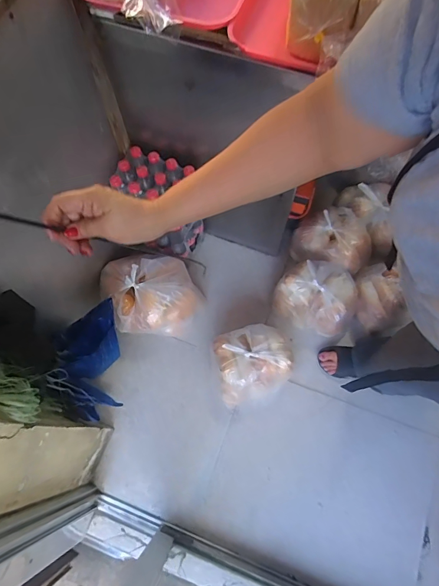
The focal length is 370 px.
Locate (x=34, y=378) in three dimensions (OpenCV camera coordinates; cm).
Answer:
(-33.7, 15.5, 66.6)

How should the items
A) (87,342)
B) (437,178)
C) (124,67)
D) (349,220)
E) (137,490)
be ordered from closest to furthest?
1. (437,178)
2. (124,67)
3. (87,342)
4. (137,490)
5. (349,220)

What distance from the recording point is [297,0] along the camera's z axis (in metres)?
0.50

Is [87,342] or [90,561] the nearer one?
[87,342]

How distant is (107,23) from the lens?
709mm

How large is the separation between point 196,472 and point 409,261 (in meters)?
0.93

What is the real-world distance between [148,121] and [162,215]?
0.64m

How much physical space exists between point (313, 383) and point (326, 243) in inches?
16.96

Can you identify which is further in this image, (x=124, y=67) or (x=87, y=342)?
(x=87, y=342)

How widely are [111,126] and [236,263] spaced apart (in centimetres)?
55.7

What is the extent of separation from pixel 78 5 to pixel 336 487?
50.51 inches

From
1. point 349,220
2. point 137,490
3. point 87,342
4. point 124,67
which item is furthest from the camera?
point 349,220

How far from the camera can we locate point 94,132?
32.38 inches

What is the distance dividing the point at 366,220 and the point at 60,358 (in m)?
0.94

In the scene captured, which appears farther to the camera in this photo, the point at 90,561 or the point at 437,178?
the point at 90,561

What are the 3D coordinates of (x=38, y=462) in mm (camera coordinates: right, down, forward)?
(-348, 325, 703)

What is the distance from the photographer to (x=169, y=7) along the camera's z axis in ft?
1.93

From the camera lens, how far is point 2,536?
60.7 cm

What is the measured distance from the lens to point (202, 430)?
1091 millimetres

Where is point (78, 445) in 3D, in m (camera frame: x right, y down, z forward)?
(-0.334, 0.360, 0.865)

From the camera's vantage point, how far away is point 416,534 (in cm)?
96.4

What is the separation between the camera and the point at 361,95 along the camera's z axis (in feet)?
1.01

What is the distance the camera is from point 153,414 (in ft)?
3.53
